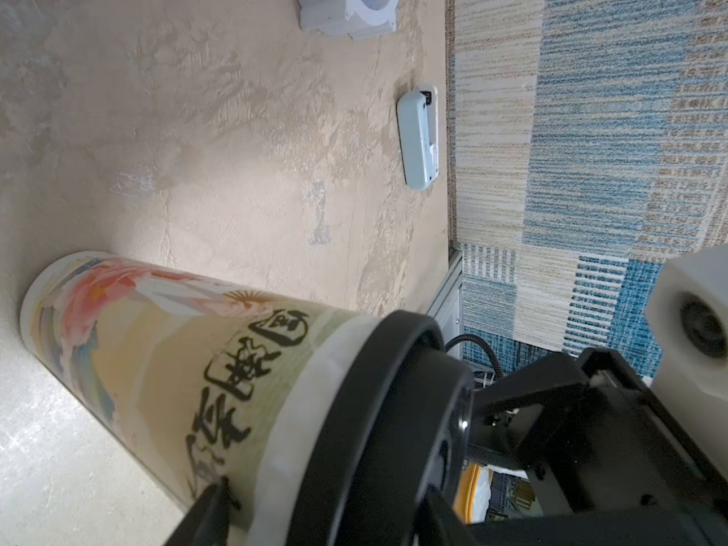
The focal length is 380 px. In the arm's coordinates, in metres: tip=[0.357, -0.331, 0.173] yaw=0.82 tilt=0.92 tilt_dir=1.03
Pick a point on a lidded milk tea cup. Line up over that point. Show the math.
Lidded milk tea cup: pixel (162, 373)
Where the gripper would land: (74, 339)
Error right in the picture ~ -0.011 m (as if seen from straight overhead; perspective puts the point's pixel right of the landing spot)
Error up in the picture ~ 0.022 m (as if seen from straight overhead; perspective puts the point's pixel below the landing spot)
Picture right, in the arm's axes = (cos(yaw), sin(yaw)) = (cos(0.82), sin(0.82)) = (0.682, 0.731)
Picture up, in the arm's axes = (-sin(yaw), cos(yaw)) = (-0.731, 0.682)
Move = error right * picture right + error up * picture up = -0.011 * (0.682, 0.731) + 0.022 * (-0.731, 0.682) = (-0.024, 0.007) m
Target = tip + move = (0.357, -0.331) + (-0.024, 0.007) = (0.333, -0.324) m
Distance to move = sqrt((-0.024)**2 + 0.007**2) = 0.025 m
Lined up to begin with (within 0.02 m)? 0.025 >= 0.02, so no
